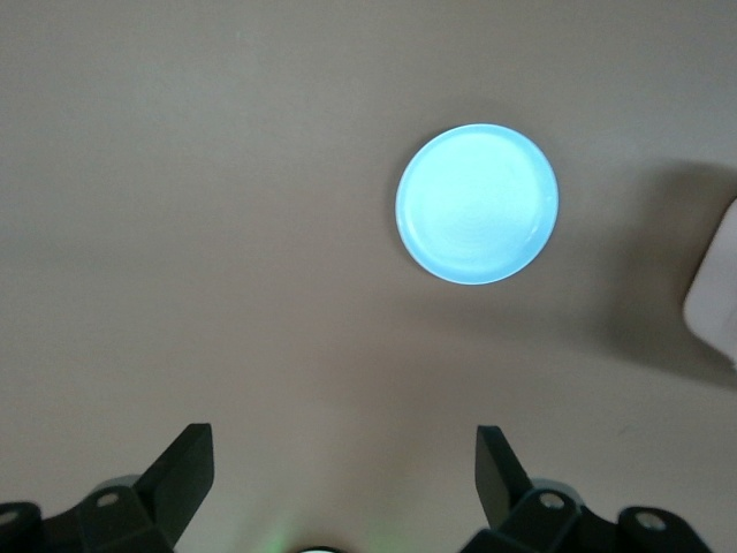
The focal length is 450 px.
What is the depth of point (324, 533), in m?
0.670
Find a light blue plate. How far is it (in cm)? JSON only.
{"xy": [477, 195], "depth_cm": 52.9}
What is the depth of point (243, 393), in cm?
61.6
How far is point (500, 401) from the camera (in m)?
0.601
